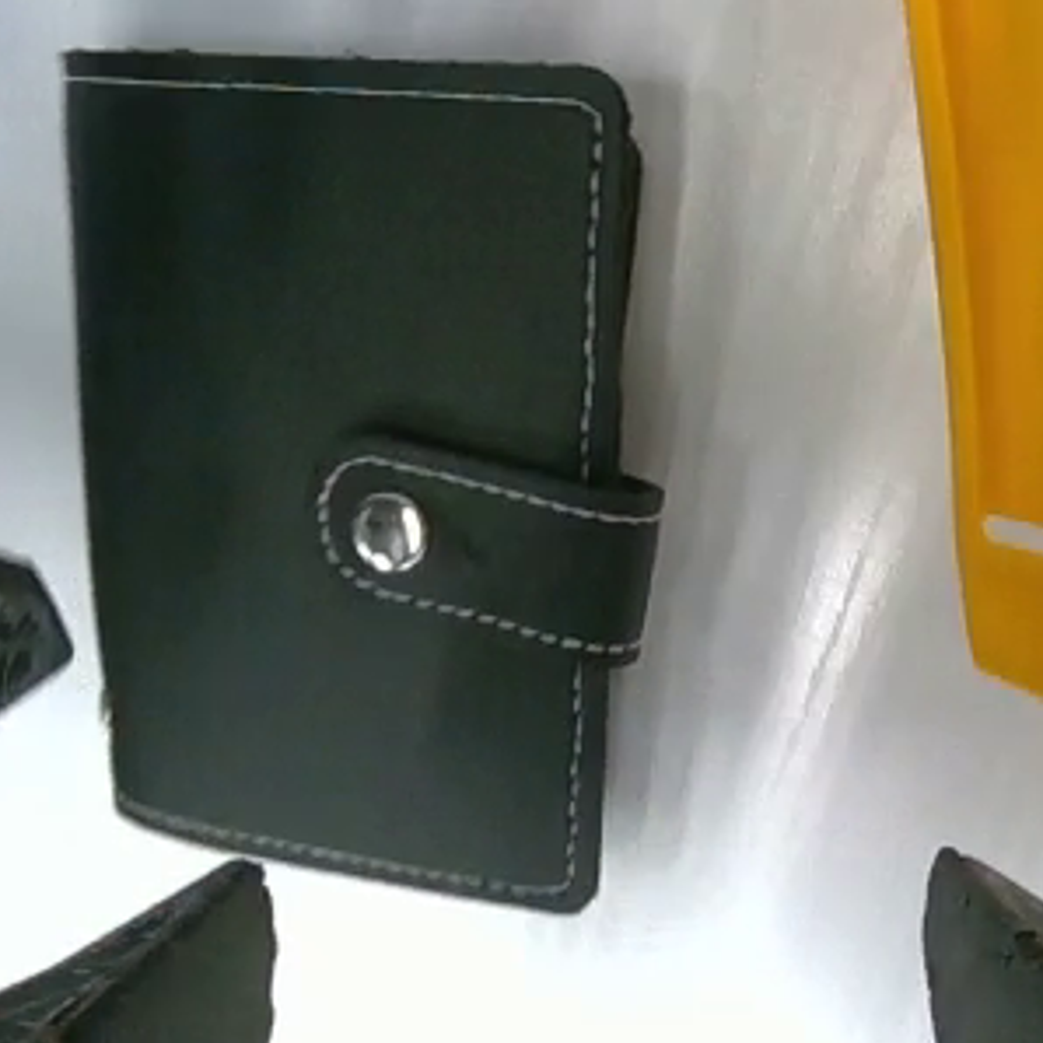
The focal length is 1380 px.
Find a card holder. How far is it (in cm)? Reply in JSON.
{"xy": [369, 530], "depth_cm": 16.8}
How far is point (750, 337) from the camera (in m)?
0.165
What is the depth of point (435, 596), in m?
0.170
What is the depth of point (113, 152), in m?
0.167
